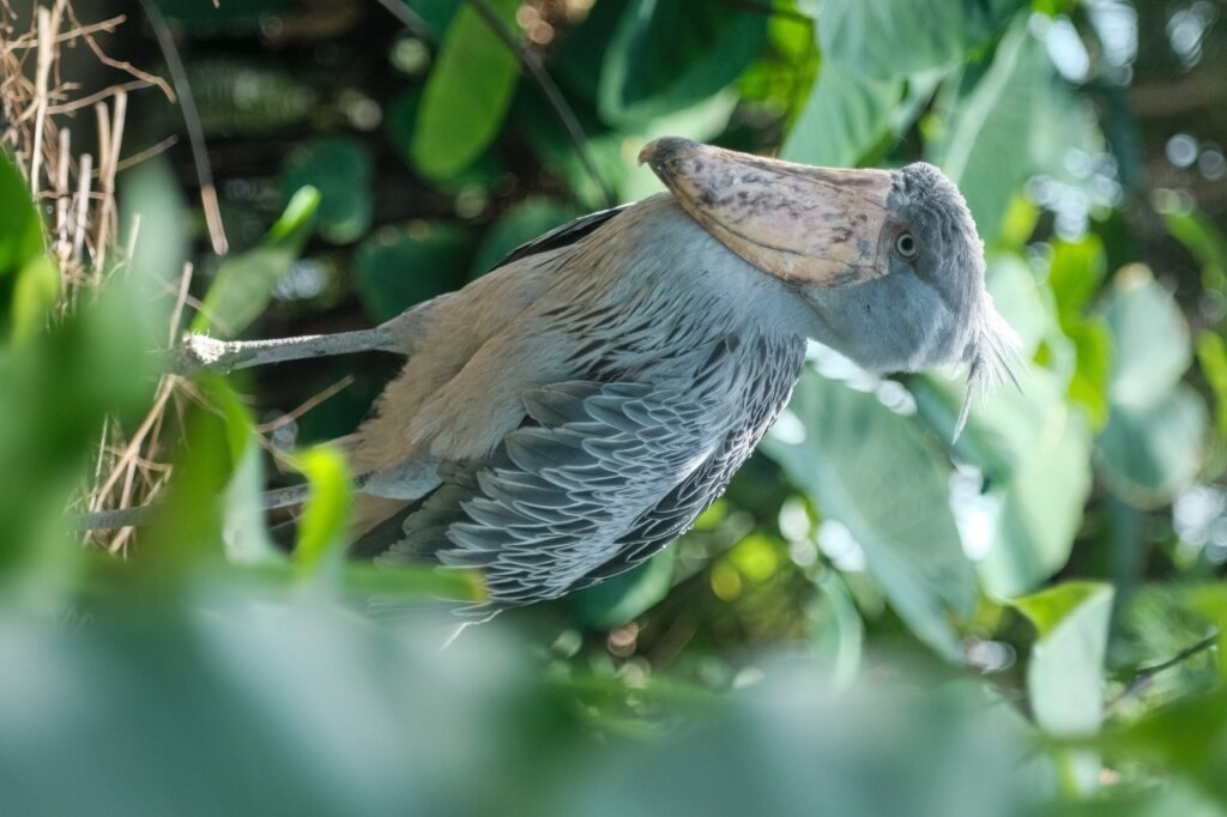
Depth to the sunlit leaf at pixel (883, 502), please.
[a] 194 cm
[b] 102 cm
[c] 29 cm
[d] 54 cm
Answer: [a] 194 cm
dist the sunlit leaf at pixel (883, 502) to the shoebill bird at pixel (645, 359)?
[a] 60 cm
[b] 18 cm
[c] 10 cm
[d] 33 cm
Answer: [a] 60 cm
